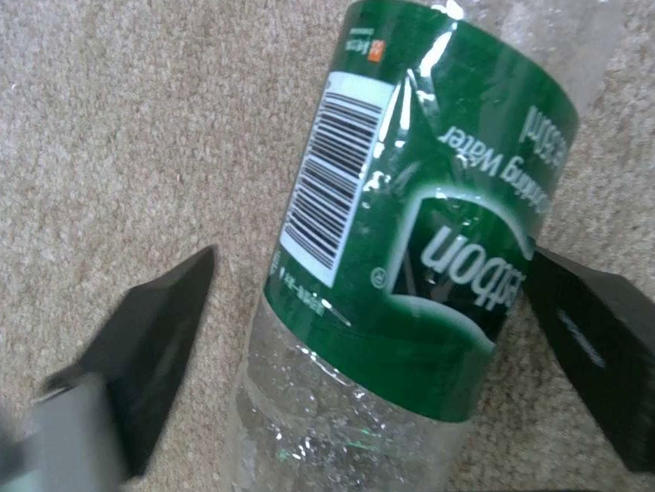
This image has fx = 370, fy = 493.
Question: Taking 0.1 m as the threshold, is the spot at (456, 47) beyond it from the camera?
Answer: no

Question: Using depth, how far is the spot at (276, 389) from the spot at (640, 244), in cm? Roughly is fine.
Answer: My estimate is 12 cm.

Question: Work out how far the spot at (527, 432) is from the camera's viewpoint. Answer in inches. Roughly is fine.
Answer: About 5 in from the camera.

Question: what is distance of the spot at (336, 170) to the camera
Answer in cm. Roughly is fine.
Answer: It's roughly 7 cm from the lens.

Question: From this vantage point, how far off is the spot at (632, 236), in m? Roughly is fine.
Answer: Roughly 0.11 m.

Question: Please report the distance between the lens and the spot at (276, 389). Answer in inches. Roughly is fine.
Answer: Around 3 in.

